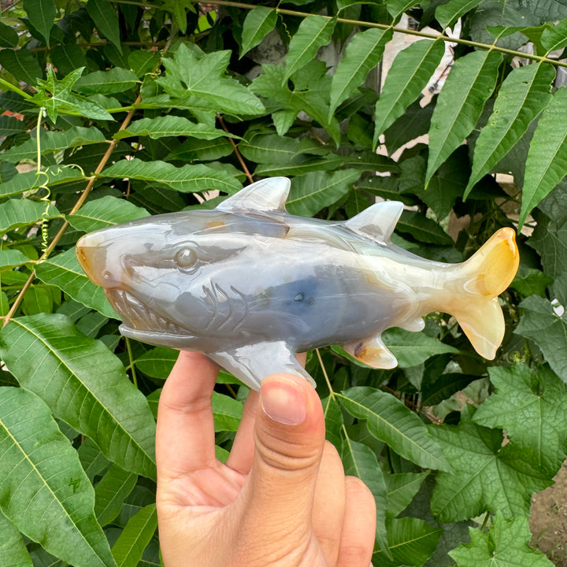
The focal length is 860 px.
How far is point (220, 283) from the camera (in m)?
0.292
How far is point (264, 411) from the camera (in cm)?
27.8
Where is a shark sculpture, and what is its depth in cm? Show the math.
Pixel: (287, 281)
Edge pixels: (86, 272), (502, 290)
Apparent span = sqrt((502 - 86)^2 + (290 - 272)^2) = 416 px
True span ≈ 14.5 cm
Distance = focal length * true span / apparent span = 860 * 14.5 / 416 = 30.0 cm
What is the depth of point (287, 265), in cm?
29.5
